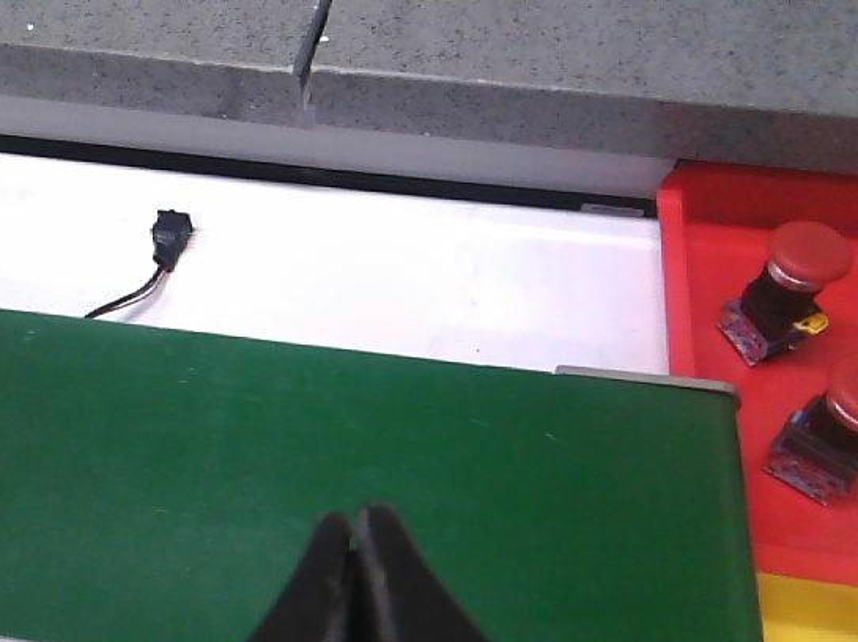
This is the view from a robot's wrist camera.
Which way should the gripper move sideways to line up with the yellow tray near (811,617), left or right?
right
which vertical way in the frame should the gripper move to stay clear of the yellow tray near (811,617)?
up
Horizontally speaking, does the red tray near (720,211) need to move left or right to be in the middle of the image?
left
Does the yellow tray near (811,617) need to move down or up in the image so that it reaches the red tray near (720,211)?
up
